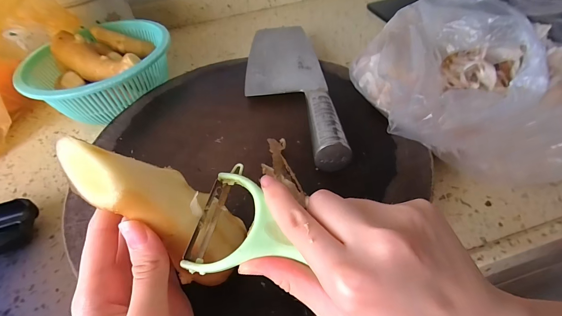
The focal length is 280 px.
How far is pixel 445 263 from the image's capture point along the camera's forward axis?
0.395 ft

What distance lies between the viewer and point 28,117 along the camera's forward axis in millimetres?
418

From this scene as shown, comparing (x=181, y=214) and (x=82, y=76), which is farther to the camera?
(x=82, y=76)

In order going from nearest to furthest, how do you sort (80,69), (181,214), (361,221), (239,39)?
(361,221) < (181,214) < (80,69) < (239,39)

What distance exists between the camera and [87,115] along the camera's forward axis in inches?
13.70

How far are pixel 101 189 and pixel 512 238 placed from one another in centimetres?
30.2

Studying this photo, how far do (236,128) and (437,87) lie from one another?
19.6 centimetres

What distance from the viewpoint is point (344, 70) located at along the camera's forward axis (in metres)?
0.353

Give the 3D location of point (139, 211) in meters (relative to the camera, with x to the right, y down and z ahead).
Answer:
(-0.071, 0.027, 0.143)

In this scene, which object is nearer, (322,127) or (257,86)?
(322,127)

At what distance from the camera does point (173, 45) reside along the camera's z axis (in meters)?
0.527

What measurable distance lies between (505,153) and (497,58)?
0.114 m

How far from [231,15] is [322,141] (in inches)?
18.92

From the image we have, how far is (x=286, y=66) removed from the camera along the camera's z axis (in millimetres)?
366

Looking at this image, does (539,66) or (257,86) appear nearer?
(539,66)

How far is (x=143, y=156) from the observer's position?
11.11 inches

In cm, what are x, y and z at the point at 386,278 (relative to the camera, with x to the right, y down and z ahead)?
(4.0, 4.5, 10.6)

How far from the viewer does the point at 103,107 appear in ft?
1.130

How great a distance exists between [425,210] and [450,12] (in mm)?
230

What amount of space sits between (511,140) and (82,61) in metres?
0.476

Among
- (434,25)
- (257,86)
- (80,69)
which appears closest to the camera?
(434,25)

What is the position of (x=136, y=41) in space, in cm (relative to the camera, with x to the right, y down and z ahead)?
(-21.2, -17.1, 41.5)

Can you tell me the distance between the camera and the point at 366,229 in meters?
0.118
